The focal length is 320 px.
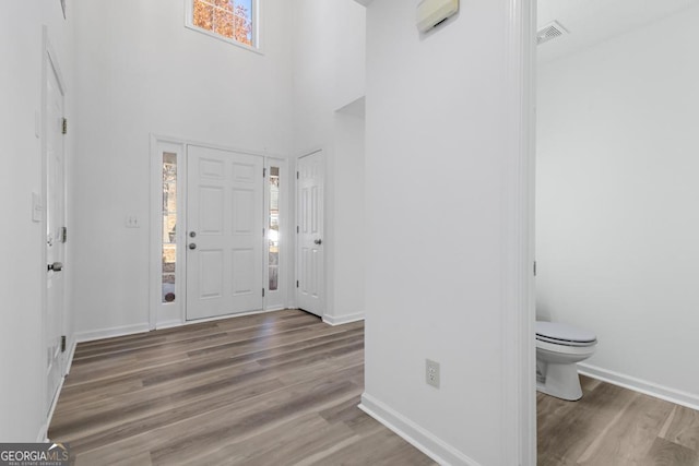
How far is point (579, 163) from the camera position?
2508 mm

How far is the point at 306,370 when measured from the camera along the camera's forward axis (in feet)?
7.99

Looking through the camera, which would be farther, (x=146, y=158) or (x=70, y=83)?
(x=146, y=158)

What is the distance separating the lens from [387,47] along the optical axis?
1.81 metres

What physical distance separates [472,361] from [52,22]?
295 cm

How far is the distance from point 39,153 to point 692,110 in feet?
11.8

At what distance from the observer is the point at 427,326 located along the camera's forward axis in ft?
5.11

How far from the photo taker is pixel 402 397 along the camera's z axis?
5.54 ft

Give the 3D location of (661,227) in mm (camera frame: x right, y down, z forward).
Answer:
(2064, -36, 2133)

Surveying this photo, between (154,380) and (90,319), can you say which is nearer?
(154,380)

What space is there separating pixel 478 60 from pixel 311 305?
331cm

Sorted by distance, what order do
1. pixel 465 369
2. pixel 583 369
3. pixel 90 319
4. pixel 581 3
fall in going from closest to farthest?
pixel 465 369
pixel 581 3
pixel 583 369
pixel 90 319

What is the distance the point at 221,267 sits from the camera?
3.88 m

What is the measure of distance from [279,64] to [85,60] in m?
2.10

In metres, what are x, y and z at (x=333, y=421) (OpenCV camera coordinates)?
(-0.09, 1.04, 1.77)

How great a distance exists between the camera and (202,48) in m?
3.79

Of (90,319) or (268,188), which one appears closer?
(90,319)

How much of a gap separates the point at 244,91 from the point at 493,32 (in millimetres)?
3501

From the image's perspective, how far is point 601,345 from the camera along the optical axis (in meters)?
2.38

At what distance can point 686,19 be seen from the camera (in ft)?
6.63

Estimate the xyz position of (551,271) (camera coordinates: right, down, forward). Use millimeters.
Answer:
(1676, 318, 2680)

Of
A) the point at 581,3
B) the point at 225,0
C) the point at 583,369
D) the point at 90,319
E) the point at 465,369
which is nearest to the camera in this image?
the point at 465,369

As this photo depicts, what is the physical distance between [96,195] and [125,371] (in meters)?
1.79
